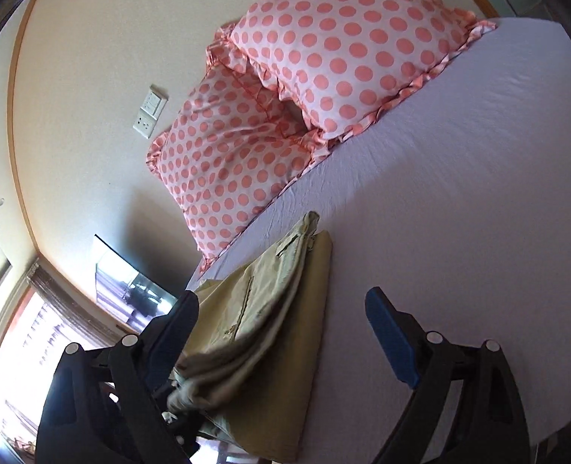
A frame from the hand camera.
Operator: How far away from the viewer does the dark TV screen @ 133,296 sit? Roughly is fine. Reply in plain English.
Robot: Its depth is about 1.11 m.
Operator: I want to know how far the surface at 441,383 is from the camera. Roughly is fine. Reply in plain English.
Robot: 0.05 m.
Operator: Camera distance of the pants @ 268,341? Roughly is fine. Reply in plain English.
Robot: 0.15 m.
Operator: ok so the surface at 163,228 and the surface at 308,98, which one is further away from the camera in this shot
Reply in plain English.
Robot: The surface at 163,228 is the more distant one.
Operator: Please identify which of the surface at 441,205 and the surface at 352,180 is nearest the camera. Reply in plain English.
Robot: The surface at 441,205 is closer.
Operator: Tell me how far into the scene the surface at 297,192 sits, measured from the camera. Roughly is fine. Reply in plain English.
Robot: Looks like 0.42 m.
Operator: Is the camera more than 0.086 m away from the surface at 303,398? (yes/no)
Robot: yes
